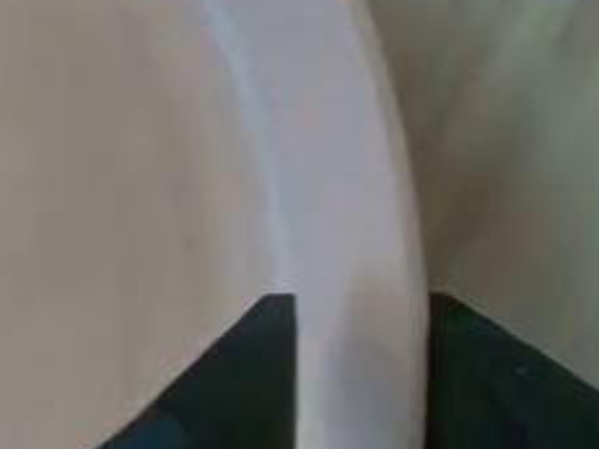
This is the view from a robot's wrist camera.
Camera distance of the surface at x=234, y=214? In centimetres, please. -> Approximately 12.4 centimetres.
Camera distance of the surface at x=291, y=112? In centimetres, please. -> Approximately 11.7 centimetres.
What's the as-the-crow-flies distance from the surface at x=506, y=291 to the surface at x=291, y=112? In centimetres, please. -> Approximately 4.3 centimetres.
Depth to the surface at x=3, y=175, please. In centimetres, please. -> Approximately 12.6 centimetres.
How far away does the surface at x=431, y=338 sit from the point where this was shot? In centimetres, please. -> Approximately 9.5 centimetres.
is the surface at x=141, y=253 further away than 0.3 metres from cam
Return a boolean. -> False
